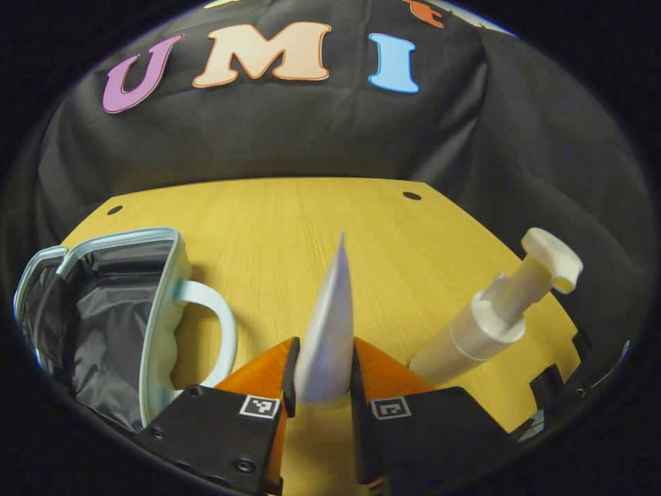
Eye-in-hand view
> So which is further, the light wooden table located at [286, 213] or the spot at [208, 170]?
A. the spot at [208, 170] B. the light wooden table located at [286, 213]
A.
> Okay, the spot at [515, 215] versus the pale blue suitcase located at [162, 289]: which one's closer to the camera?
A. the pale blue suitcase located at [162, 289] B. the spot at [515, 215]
A.
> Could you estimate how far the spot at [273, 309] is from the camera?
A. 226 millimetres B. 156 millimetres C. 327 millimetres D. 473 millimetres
A.
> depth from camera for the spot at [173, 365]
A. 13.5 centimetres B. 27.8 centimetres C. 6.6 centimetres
A.
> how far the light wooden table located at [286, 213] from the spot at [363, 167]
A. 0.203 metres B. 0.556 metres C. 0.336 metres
C.
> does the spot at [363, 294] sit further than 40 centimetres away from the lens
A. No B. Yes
A.
